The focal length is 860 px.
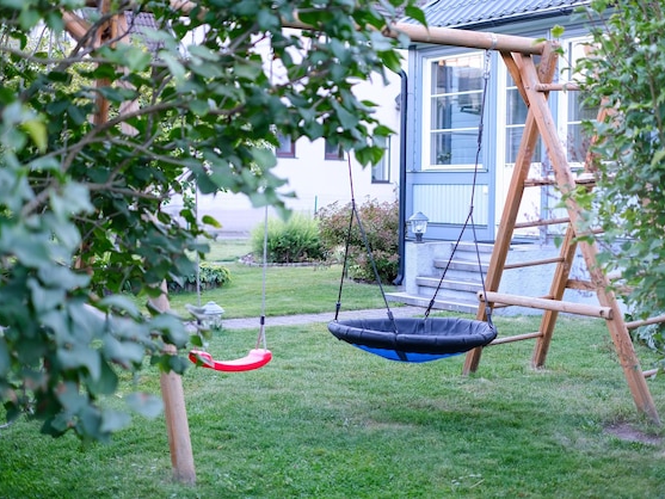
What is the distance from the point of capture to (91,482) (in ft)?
13.2

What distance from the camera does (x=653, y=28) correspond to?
112 inches

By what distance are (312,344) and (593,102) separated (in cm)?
453

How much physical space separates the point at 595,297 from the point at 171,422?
6152 millimetres

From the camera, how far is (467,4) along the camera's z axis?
1104cm

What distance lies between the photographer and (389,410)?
17.5 feet

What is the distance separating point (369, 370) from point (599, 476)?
2692mm

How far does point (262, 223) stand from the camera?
564 inches

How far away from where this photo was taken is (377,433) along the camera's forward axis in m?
4.81

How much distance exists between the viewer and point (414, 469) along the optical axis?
4199 millimetres

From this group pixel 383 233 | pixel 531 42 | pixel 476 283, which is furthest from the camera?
pixel 383 233

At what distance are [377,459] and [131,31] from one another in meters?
2.85

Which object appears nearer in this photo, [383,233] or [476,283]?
[476,283]

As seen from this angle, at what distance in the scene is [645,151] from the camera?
3.09m

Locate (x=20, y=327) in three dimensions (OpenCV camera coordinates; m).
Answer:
(-0.52, 0.13, 1.45)

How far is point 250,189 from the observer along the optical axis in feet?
6.15

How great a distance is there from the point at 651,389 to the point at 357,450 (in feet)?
8.06

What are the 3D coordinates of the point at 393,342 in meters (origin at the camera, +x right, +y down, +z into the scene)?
(0.33, 0.51, 4.72)

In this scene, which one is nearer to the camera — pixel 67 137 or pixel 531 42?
pixel 67 137

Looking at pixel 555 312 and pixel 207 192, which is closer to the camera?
pixel 207 192

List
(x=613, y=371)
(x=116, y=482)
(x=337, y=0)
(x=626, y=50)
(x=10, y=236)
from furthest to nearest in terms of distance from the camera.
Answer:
1. (x=613, y=371)
2. (x=116, y=482)
3. (x=626, y=50)
4. (x=337, y=0)
5. (x=10, y=236)

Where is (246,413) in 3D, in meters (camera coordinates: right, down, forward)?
(-0.52, 1.00, 5.25)

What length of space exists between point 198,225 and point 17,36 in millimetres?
1025
